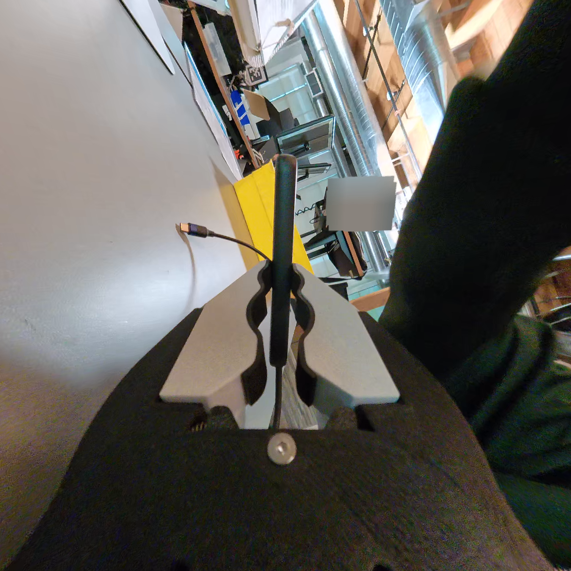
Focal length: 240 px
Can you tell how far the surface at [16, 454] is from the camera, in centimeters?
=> 6 cm
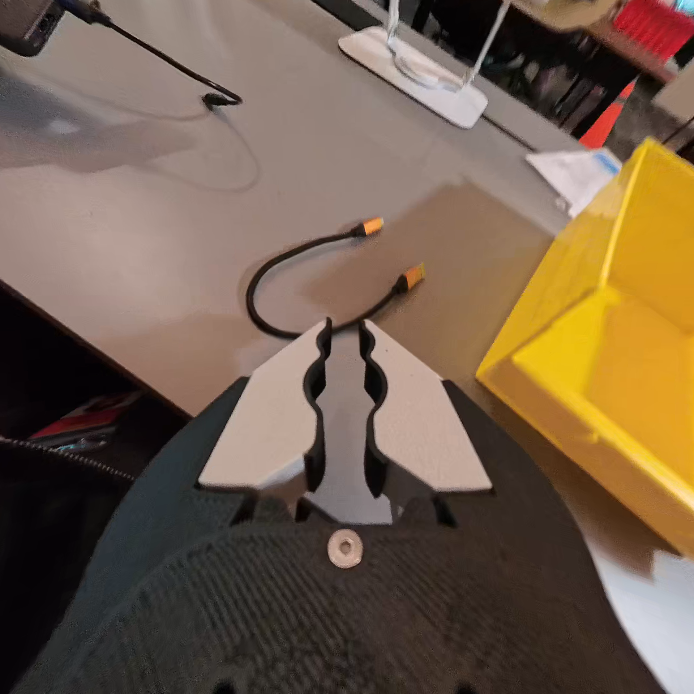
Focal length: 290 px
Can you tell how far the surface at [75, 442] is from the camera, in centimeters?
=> 21 cm
